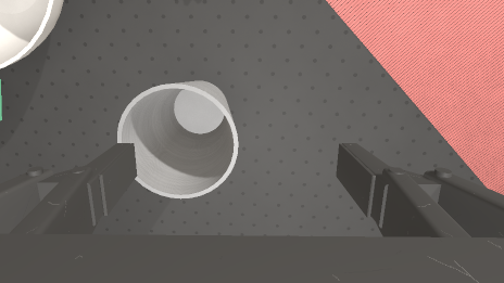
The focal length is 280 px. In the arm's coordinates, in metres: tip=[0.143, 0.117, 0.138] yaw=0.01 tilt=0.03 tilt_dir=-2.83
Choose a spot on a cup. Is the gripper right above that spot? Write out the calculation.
Cup: pixel (180, 138)
Spot straight below the gripper: (239, 95)
Gap right in the image ≈ -0.056 m
Gap up in the image ≈ -0.037 m
Image right, in the arm's axes = (cos(yaw), sin(yaw)) = (cos(0.01), sin(0.01)) = (1.000, 0.010)
Image up, in the arm's axes = (-sin(yaw), cos(yaw)) = (-0.010, 1.000)
Move = gap right × image right + gap up × image up = -0.056 × (1.000, 0.010) + (-0.037) × (-0.010, 1.000) = (-0.056, -0.038) m
Goal = tip + move = (0.143, 0.117) + (-0.056, -0.038) = (0.087, 0.079) m
Length of the move = √((-0.056)² + (-0.038)²) = 0.068 m
Lined up (within 0.02 m)? 0.068 ≥ 0.02, so no
